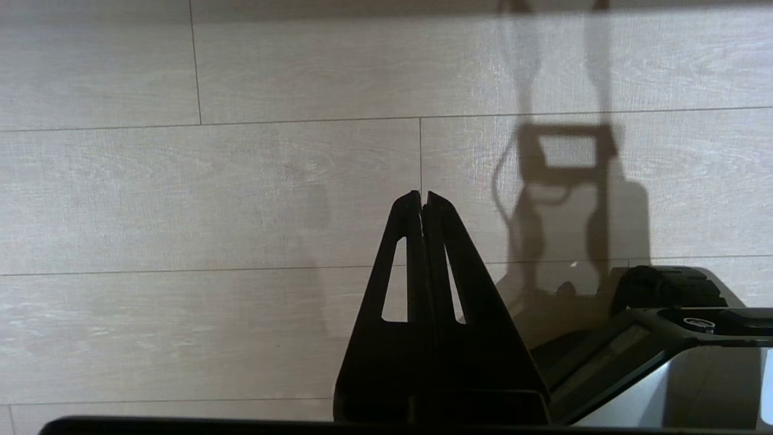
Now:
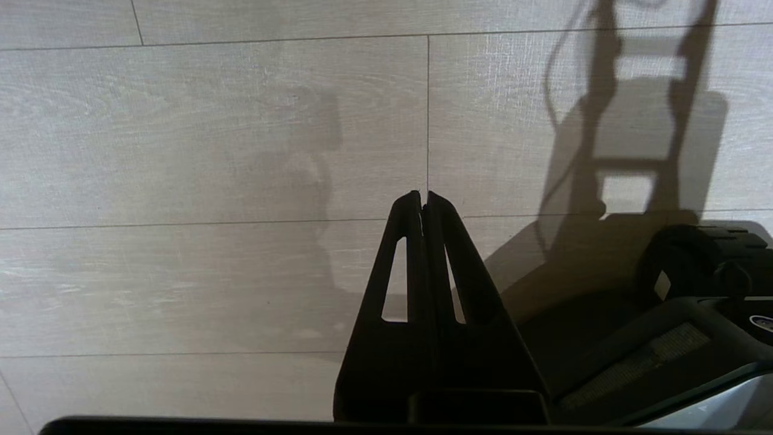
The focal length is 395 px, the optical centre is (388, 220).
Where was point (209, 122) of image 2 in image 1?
[245, 183]
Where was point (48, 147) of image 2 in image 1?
[110, 202]
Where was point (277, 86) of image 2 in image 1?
[301, 155]
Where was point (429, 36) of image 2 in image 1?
[420, 118]
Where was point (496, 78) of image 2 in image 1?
[473, 149]
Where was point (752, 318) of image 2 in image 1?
[686, 319]
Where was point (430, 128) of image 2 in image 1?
[422, 188]
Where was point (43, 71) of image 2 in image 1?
[120, 144]
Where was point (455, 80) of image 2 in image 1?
[441, 150]
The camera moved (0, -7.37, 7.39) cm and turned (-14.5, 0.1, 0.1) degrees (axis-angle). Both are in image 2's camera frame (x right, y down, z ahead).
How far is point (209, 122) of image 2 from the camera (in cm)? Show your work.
Same point in image 1: (245, 183)
Lens distortion: small
Without the rotation = (245, 183) rotated by (14.5, -0.1, -0.1) degrees = (236, 78)
Disparity in y = 78 - 122 = -44 px
Pixels from centre = 78 - 220 = -142 px
Depth = (focal length * move down - pixels from centre * move ahead) / disparity = (395 * (-7.37) - (-142) * 7.39) / (-44) = (-2911.15 - (-1049.38)) / (-44) = -1861.77 / (-44) = 42.3 cm
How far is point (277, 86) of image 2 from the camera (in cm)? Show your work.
Same point in image 1: (301, 155)
Lens distortion: small
Without the rotation = (301, 155) rotated by (14.5, -0.1, -0.1) degrees = (293, 46)
Disparity in y = 46 - 86 = -40 px
Pixels from centre = 46 - 220 = -174 px
Depth = (focal length * move down - pixels from centre * move ahead) / disparity = (395 * (-7.37) - (-174) * 7.39) / (-40) = (-2911.15 - (-1285.86)) / (-40) = -1625.29 / (-40) = 40.6 cm
